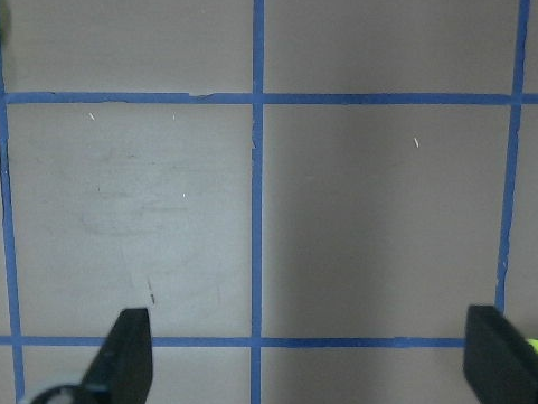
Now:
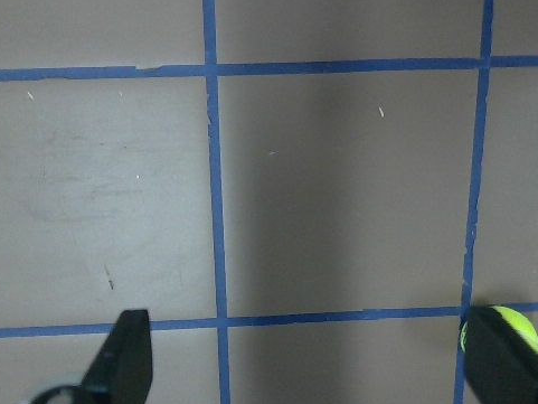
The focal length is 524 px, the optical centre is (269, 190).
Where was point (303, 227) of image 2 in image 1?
[338, 251]
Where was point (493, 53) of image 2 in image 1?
[525, 90]
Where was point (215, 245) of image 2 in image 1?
[253, 265]
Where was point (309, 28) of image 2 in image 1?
[350, 63]
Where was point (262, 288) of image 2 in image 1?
[296, 309]
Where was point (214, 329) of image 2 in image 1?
[247, 348]
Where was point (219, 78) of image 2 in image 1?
[265, 106]
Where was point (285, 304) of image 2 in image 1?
[318, 327]
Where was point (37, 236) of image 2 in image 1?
[87, 248]
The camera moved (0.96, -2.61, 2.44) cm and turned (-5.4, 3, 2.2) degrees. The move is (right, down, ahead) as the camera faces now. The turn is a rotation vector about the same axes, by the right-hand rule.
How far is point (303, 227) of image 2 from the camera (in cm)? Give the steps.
Same point in image 1: (338, 251)
Lens distortion: small
Without the rotation = (338, 251) rotated by (5.4, -3, -2.2) degrees = (311, 199)
Parallax in y = 199 - 227 = -28 px
Pixels from centre = 199 - 190 = 9 px
Depth = (focal length · move down - pixels from centre · move ahead) / parallax = (524 · (-2.61) - 9 · 2.44) / (-28) = (-1367.64 - 21.96) / (-28) = -1389.6 / (-28) = 49.6 cm
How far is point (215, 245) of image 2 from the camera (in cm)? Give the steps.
Same point in image 1: (253, 265)
Lens distortion: small
Without the rotation = (253, 265) rotated by (5.4, -3, -2.2) degrees = (228, 216)
Parallax in y = 216 - 245 = -29 px
Pixels from centre = 216 - 190 = 26 px
Depth = (focal length · move down - pixels from centre · move ahead) / parallax = (524 · (-2.61) - 26 · 2.44) / (-29) = (-1367.64 - 63.44) / (-29) = -1431.08 / (-29) = 49.3 cm
